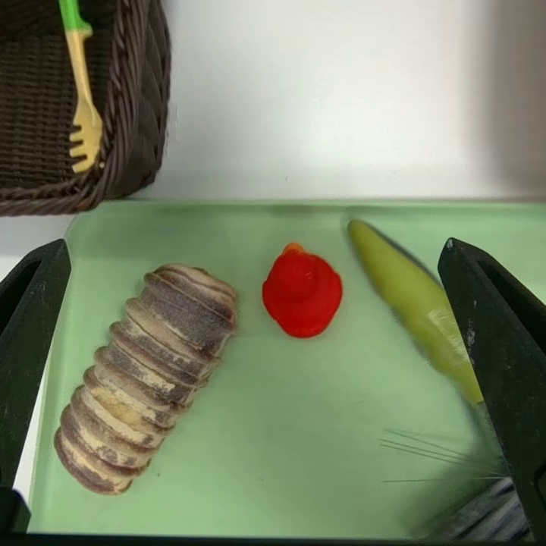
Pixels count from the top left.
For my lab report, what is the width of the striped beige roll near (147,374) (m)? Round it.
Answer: 0.07 m.
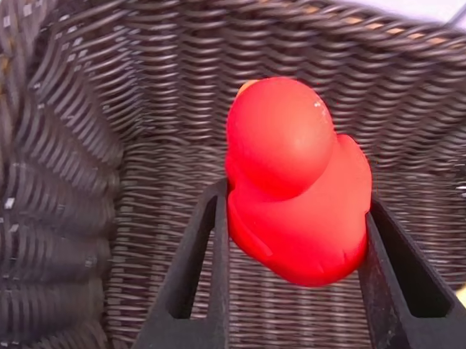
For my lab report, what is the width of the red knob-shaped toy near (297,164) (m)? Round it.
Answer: 0.04 m.
